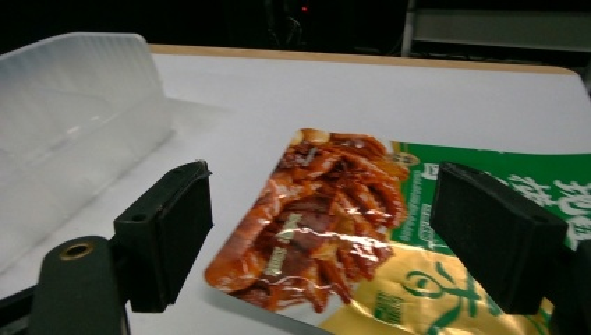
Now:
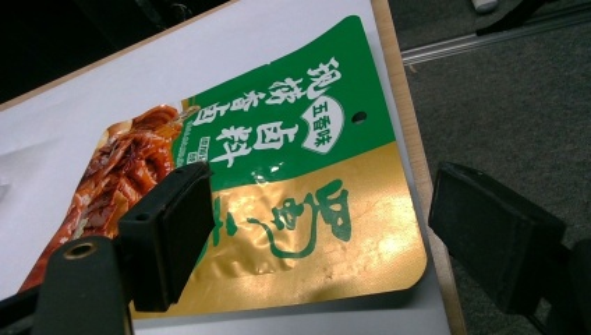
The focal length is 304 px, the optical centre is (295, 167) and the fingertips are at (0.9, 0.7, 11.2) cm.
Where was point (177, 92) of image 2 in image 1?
[375, 128]
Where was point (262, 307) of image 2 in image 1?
out of view
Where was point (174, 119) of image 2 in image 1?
[390, 158]
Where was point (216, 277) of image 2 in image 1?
out of view
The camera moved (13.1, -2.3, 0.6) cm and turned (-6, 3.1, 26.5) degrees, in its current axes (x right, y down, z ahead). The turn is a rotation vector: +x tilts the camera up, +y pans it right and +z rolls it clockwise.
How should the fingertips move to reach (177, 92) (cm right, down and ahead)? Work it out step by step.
In image 1: (375, 128)
Lens distortion: small
Corrected for the turn = (375, 128) rotated by (6, -3.1, -26.5) degrees = (327, 68)
Disparity in x = 327 − 177 = 150 px
Pixels from centre = 327 − 295 = 32 px
Depth = (focal length × move right − pixels from centre × move ahead) ÷ disparity = (304 × 13.1 − 32 × 0.6) ÷ 150 = (3982.4 − 19.2) ÷ 150 = 3963.2 ÷ 150 = 26.4 cm
Right of the camera = (x − centre x) × depth ÷ focal length = (177 − 295) × 26.4 ÷ 304 = -10.2 cm
Down from the camera = (y − centre y) × depth ÷ focal length = (92 − 167) × 26.4 ÷ 304 = -6.5 cm
From the fingertips = (right, down, depth) − fingertips = (-10.2, -6.5, 26.4) − (0.9, 0.7, 11.2) = (-11.1, -7.2, 15.2) cm
Is that point where the fingertips would close? no
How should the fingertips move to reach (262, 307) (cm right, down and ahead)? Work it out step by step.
In image 1: out of view, so can't triangulate
Estimated depth ≈ 11.9 cm
Right of the camera = (x − centre x) × depth ÷ focal length = (262 − 295) × 11.9 ÷ 304 = -1.3 cm
Down from the camera = (y − centre y) × depth ÷ focal length = (307 − 167) × 11.9 ÷ 304 = 5.5 cm
From the fingertips = (right, down, depth) − fingertips = (-1.3, 5.5, 11.9) − (0.9, 0.7, 11.2) = (-2.2, 4.8, 0.7) cm
Is that point where the fingertips would close? no
